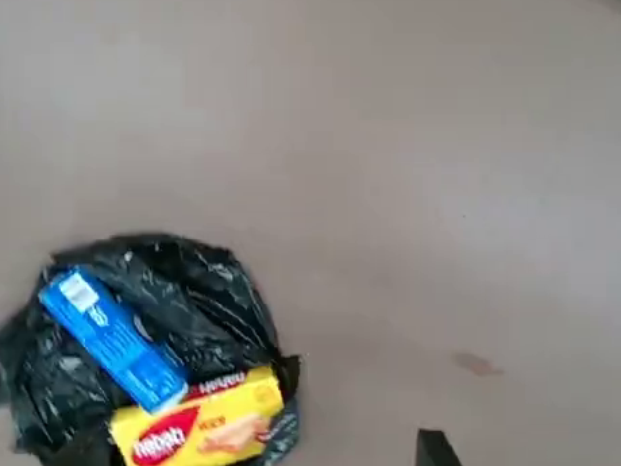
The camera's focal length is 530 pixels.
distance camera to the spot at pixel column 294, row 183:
61 cm
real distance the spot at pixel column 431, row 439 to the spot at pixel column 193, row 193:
49 cm
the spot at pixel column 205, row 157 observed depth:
59 cm
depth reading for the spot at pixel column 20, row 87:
56 cm
